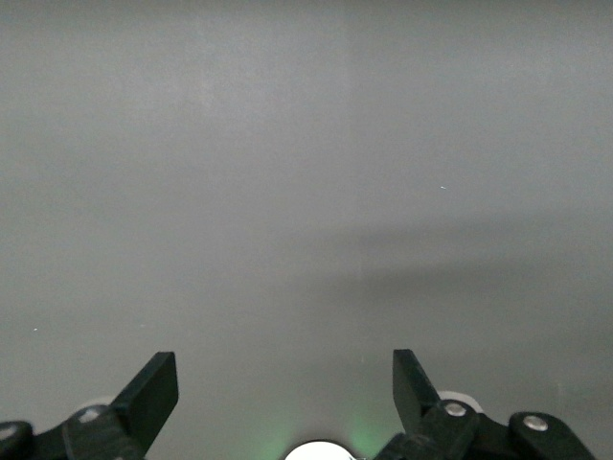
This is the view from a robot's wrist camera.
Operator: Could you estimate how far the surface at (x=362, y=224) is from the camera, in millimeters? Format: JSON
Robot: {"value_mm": 590}
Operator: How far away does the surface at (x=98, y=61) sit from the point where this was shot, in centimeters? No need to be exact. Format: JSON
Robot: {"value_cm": 53}
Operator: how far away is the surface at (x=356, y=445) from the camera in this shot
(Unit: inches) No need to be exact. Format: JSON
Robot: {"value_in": 27}
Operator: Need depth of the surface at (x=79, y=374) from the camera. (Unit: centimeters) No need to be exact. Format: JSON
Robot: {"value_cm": 65}
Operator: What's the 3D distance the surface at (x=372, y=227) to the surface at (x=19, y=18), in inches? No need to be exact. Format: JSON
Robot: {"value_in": 23}
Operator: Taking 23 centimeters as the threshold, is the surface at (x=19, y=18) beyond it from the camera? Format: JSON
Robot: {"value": true}
